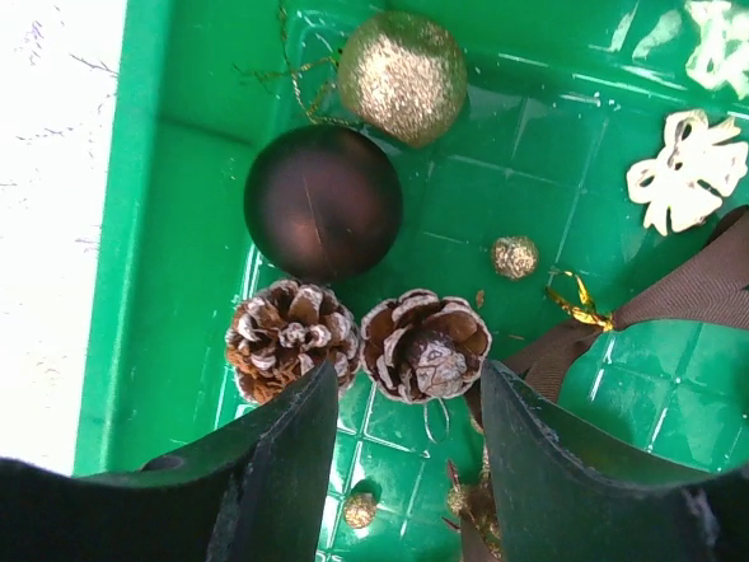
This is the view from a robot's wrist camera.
(1) Suppose a hand passes sideways just in front of the lens, blocking the brown ribbon near column 705, row 291 earlier than the dark brown bauble near column 323, row 190. From which side, right or left, did it enter?
Solution: right
(2) Rotating the picture 90 degrees counterclockwise, which would sit farther left, the brown ribbon near column 705, row 291 or the dark brown bauble near column 323, row 190?
Solution: the dark brown bauble
(3) Which side edge, left or right, could the brown ribbon near column 705, row 291 reach with the shorter sideways trip?
Solution: right
